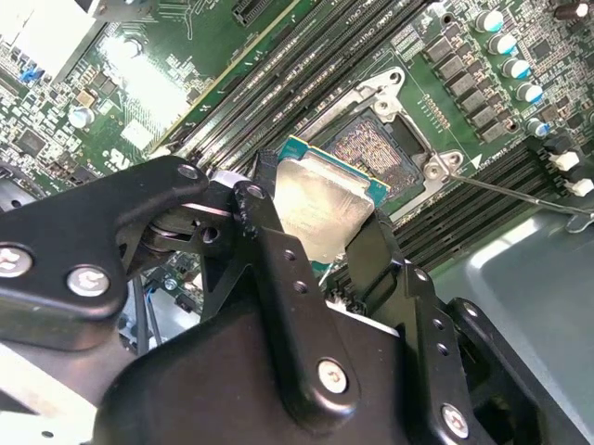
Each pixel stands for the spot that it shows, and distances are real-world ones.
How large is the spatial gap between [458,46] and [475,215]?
93 millimetres

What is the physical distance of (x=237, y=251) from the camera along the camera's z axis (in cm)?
9.8

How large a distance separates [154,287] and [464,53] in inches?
8.47

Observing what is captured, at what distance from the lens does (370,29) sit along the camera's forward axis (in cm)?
16.5

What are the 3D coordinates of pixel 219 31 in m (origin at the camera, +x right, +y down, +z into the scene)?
(-0.034, -0.086, 0.167)

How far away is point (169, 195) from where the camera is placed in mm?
92

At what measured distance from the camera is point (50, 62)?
0.544 ft

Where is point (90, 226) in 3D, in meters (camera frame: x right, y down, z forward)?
(-0.039, 0.001, 0.070)

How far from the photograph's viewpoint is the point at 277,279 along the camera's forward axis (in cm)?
7.7

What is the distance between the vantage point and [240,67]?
151 mm

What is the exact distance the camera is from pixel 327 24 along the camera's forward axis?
0.16m

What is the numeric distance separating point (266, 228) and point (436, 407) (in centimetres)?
5.3

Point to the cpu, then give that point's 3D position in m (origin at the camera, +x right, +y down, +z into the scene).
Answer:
[320, 199], at (0.010, -0.008, 0.142)

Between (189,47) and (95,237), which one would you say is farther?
(189,47)

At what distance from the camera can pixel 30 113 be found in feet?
0.61

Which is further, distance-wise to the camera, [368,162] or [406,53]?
[368,162]

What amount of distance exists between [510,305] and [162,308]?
8.84 inches

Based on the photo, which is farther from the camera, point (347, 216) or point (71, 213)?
point (347, 216)
